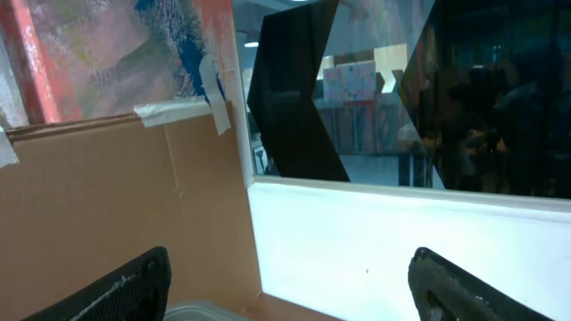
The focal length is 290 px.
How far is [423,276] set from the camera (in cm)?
8.6

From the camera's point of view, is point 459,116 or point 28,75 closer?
point 28,75

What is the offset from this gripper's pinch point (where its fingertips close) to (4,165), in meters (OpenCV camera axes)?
(-0.406, -0.027, 0.317)

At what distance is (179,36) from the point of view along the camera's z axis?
2.149ft

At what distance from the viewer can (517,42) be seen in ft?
1.639

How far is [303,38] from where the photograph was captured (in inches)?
27.79

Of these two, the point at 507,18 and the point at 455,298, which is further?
the point at 507,18

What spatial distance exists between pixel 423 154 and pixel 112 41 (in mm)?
659

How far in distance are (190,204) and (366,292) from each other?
494 mm

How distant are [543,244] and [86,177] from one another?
0.819 m

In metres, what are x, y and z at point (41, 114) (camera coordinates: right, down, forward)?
(-0.388, -0.073, 0.452)

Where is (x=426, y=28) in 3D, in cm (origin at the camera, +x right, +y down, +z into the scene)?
(27.4, -25.9, 56.5)

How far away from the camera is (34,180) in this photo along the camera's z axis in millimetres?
440

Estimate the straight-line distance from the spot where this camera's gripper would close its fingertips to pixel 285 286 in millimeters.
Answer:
868

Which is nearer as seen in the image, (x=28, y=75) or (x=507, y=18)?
(x=28, y=75)

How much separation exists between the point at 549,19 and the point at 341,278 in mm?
684

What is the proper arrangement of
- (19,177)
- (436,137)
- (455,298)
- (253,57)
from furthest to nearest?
(253,57) > (436,137) > (19,177) > (455,298)

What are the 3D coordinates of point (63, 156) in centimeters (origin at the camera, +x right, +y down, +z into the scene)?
(-36.8, -0.7, 47.1)

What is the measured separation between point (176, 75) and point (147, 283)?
0.646 m

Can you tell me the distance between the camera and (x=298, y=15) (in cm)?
69.9

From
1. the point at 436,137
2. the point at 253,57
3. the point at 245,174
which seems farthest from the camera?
the point at 245,174

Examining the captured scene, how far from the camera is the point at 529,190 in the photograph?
21.28 inches

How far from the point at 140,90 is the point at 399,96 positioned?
538mm

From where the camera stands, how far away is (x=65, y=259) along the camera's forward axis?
47.7cm

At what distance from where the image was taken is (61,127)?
0.467 m

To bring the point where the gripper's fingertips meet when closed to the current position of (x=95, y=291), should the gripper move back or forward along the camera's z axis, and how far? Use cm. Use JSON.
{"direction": "back", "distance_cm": 3.0}

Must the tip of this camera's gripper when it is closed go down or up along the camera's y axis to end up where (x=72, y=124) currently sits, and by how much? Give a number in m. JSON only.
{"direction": "up", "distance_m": 0.095}
